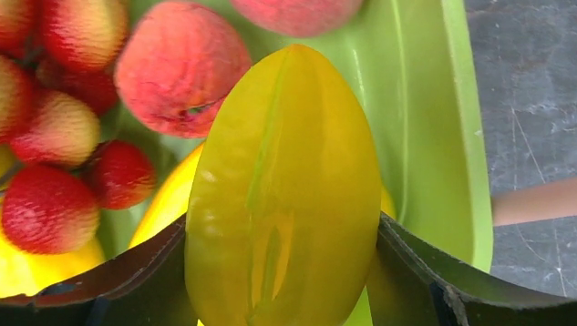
Q1. Is the camera more than 5.2 centimetres away from the spot at pixel column 324, row 196? Return JSON.
A1. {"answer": true}

Q2. Which is the more faraway one, the yellow ribbed fake fruit near column 286, row 131 or the tray near column 427, row 85? Return JSON.
A2. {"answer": "tray"}

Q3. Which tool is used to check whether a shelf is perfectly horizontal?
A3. A spirit level

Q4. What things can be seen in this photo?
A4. A yellow ribbed fruit, other yellow items, fuzzy reddish peach-like fruits, a cluster of red and yellow fruits, a green container, dark gripper fingers and a scratched grey surface are in view.

Q5. how far between the yellow ribbed fake fruit near column 286, row 131 and the tray near column 427, row 85
Answer in cm. Return JSON.
A5. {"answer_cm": 9.6}

Q6. Check which of the spot at pixel column 528, row 249 and the spot at pixel column 472, row 97 is farther from the camera. Return JSON.
A6. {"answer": "spot at pixel column 528, row 249"}

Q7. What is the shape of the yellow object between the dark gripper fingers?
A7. A long oval with ridges

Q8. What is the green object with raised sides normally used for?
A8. It is normally used for holding or carrying things.

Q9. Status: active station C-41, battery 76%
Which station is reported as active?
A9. The active station is C-41.

